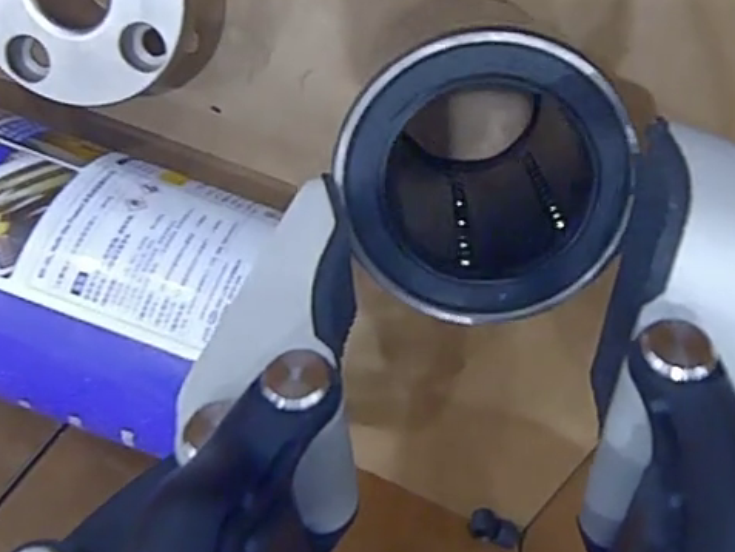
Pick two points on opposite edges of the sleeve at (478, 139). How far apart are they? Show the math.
Actual span: about 5.4 cm
Edge pixels: (445, 36), (534, 315)
Apparent span = sqrt((534 - 445)^2 + (315 - 36)^2) = 293 px
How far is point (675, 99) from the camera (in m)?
0.184
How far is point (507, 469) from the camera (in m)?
0.234
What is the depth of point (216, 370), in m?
0.093
